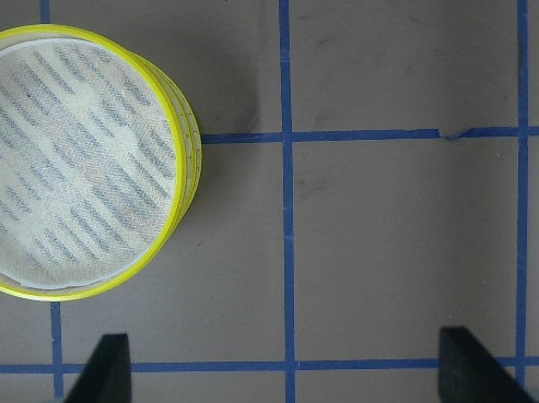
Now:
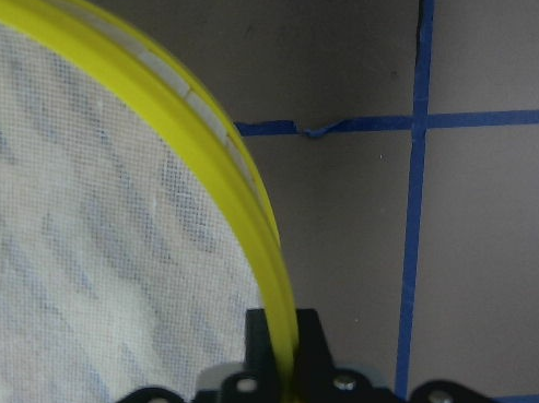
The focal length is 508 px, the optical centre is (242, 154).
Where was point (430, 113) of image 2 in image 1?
[529, 125]
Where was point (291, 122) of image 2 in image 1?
[436, 130]
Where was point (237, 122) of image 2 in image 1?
[400, 129]
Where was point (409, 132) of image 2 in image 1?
[516, 138]
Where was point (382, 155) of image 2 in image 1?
[498, 154]
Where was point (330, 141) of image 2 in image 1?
[463, 143]
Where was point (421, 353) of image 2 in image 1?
[534, 311]
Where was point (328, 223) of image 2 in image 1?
[462, 203]
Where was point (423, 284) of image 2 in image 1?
[533, 253]
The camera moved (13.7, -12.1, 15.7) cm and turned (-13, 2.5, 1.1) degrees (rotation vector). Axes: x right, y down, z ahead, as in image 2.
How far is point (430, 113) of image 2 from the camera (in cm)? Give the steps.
Match in image 1: (529, 125)
Lens distortion: small
Corrected for the turn = (529, 125) rotated by (13, -2.5, -1.1) degrees = (510, 2)
Parallax in y = 2 - 113 = -111 px
Pixels from centre = 2 - 154 = -152 px
Depth = (focal length * move down - pixels from centre * move ahead) / parallax = (508 * (-12.1) - (-152) * 15.7) / (-111) = (-6146.8 - (-2386.4)) / (-111) = -3760.4 / (-111) = 33.9 cm
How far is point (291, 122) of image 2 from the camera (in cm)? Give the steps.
Match in image 1: (436, 130)
Lens distortion: small
Corrected for the turn = (436, 130) rotated by (13, -2.5, -1.1) degrees = (416, 9)
Parallax in x = 416 - 291 = 125 px
Pixels from centre = 416 - 242 = 174 px
Depth = (focal length * move right - pixels from centre * move ahead) / parallax = (508 * 13.7 - 174 * 15.7) / 125 = (6959.6 - 2731.8) / 125 = 4227.8 / 125 = 33.8 cm
